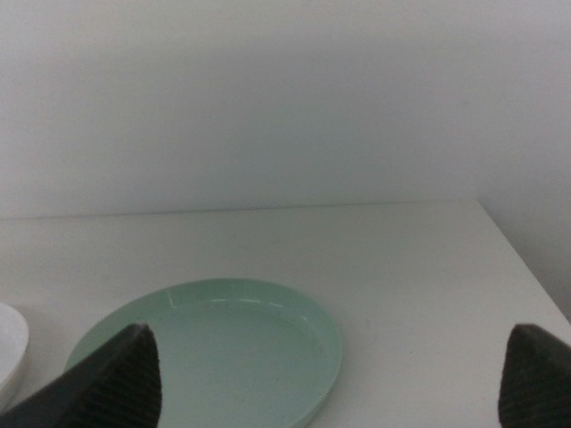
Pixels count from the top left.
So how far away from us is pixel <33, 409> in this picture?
8.3 centimetres
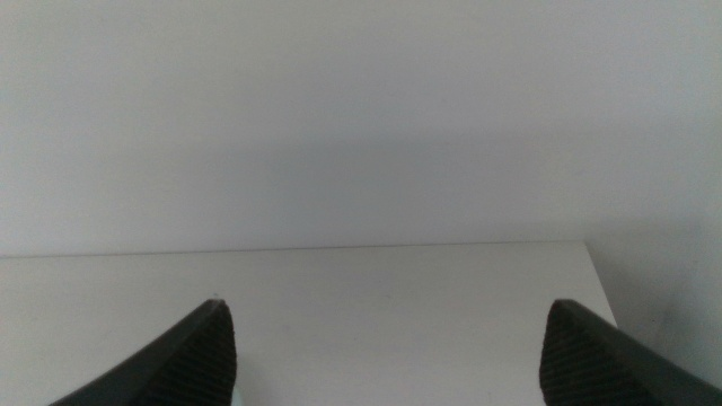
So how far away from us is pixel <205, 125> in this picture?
62.6 centimetres
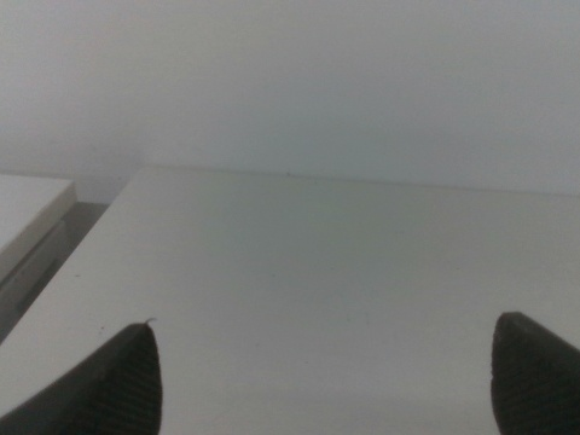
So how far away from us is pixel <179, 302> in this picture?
42.4 centimetres
